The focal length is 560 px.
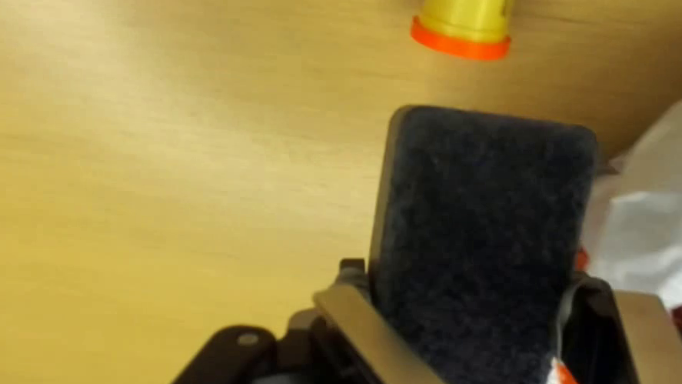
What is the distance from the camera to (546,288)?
14.4 cm

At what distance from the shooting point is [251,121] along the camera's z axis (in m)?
0.370

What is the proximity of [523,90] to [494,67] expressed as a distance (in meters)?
0.024

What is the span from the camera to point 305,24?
324 millimetres

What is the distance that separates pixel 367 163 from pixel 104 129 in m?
0.180

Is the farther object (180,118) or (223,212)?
(223,212)

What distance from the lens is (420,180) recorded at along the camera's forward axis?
13.8 centimetres

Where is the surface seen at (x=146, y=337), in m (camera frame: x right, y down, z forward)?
(-0.185, 0.138, 0.536)

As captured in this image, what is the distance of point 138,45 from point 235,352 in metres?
0.286

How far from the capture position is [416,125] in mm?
137

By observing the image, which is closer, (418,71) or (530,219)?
(530,219)

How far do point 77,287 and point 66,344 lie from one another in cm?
9.8

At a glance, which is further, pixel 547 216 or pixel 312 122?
pixel 312 122

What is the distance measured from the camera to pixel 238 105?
1.193 feet

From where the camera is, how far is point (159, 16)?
1.091 feet

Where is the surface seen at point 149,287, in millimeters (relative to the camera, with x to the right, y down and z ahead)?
(-166, 83, 490)

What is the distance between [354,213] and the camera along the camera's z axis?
409 millimetres
